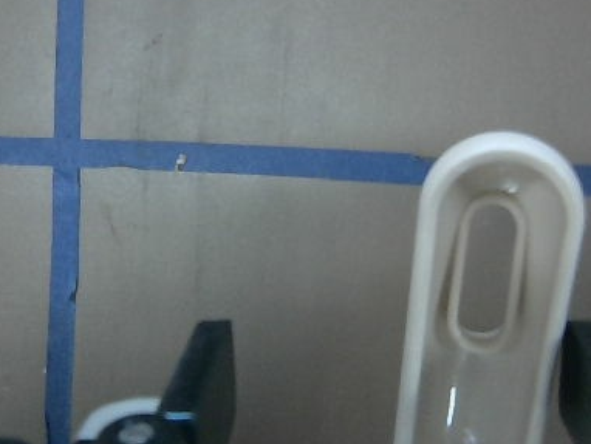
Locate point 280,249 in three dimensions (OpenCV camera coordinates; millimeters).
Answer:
(-5, 9, 240)

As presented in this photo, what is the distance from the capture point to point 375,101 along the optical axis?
23.2 cm

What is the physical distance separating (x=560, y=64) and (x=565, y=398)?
0.120 meters

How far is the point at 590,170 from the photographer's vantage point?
218 mm

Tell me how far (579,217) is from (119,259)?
0.516 ft

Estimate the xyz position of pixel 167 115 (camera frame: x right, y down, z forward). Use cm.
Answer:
(-4.4, -3.7, 24.7)

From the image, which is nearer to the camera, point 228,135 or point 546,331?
point 546,331

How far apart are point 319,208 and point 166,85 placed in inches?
2.68

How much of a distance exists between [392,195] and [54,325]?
12.5 centimetres

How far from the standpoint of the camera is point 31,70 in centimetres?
25.8

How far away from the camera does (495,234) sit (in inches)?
8.82

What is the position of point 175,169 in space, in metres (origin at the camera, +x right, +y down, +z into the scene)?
(-0.041, -0.018, 0.247)

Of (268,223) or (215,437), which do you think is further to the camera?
(268,223)

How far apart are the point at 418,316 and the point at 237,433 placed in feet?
0.342

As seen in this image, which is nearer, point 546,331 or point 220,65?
point 546,331

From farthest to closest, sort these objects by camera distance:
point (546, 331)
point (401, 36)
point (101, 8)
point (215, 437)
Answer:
1. point (101, 8)
2. point (401, 36)
3. point (546, 331)
4. point (215, 437)

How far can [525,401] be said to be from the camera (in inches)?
6.39

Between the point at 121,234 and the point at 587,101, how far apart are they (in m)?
0.160

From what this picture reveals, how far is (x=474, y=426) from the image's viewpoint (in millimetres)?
170

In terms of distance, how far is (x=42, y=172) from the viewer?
0.257 meters

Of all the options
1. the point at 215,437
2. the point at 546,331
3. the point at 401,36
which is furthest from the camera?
the point at 401,36

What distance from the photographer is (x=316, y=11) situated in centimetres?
23.6

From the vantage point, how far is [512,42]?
0.731 feet
